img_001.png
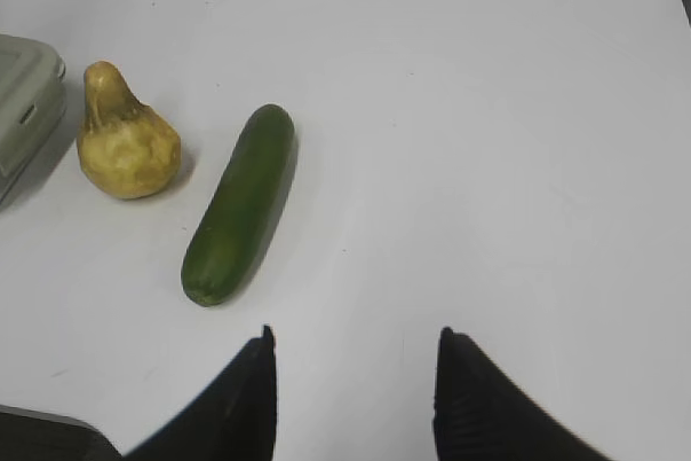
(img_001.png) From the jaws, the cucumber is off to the left as seen in the photo.
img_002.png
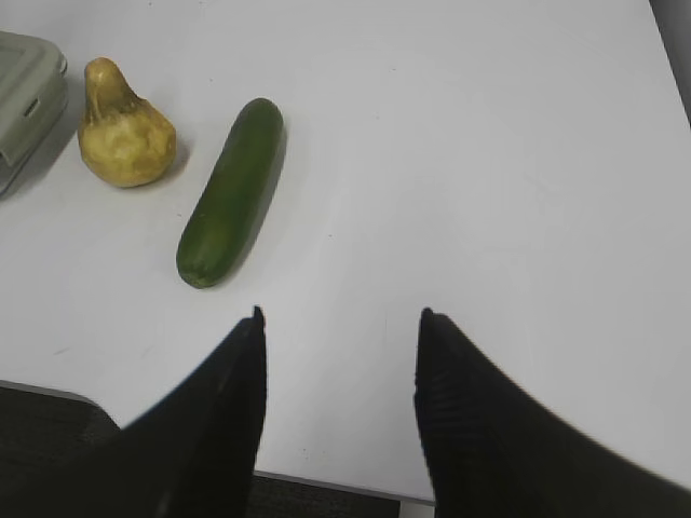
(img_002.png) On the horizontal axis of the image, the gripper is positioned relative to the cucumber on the right.
